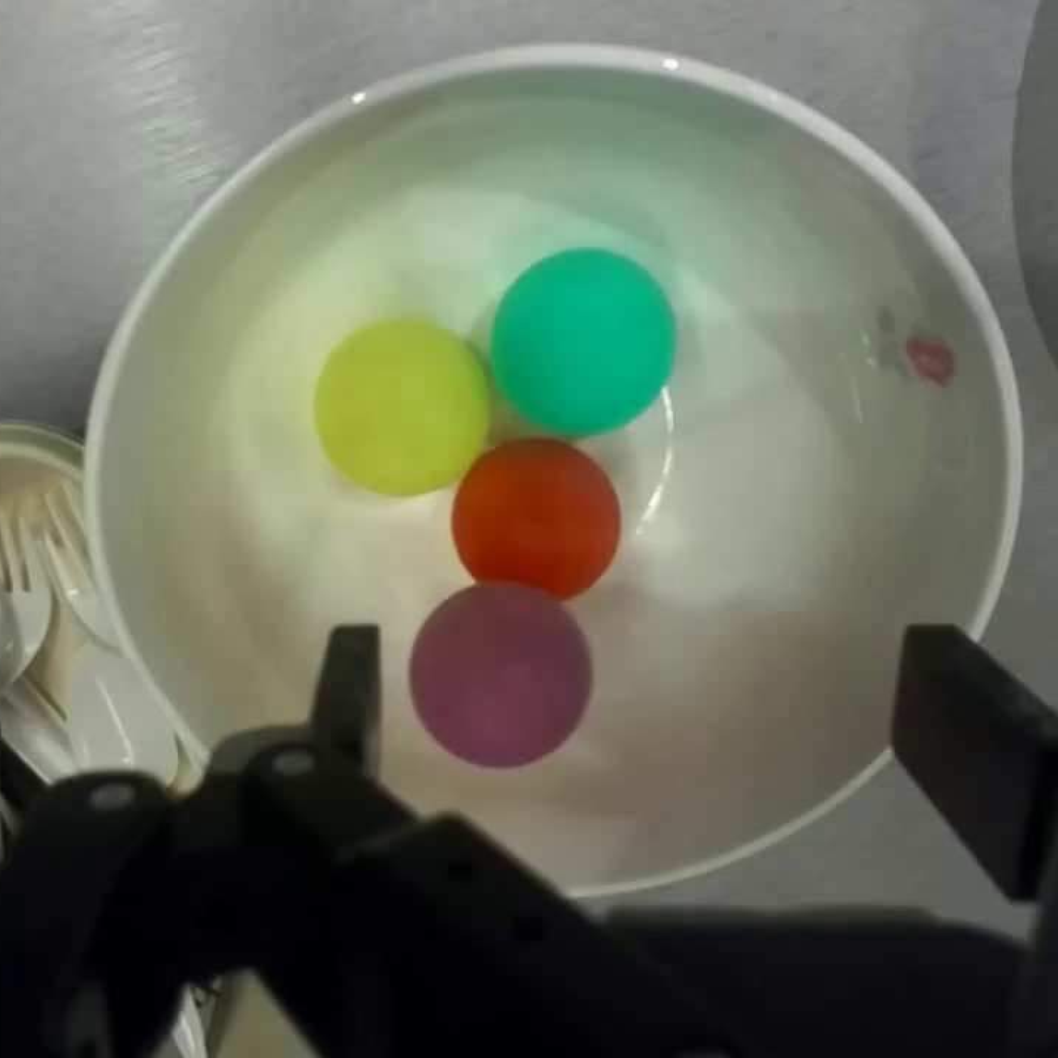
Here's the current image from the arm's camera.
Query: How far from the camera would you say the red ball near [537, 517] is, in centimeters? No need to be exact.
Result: That's 24 cm.
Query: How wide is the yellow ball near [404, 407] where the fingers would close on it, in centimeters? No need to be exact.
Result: Best guess: 4 cm.
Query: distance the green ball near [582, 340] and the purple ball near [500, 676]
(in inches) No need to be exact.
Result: Around 3 in.
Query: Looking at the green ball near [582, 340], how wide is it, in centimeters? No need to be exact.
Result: Close to 4 cm.
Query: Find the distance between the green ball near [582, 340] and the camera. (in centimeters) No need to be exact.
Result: That's 23 cm.
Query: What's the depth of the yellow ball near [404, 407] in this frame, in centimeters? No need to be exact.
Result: Its depth is about 24 cm.
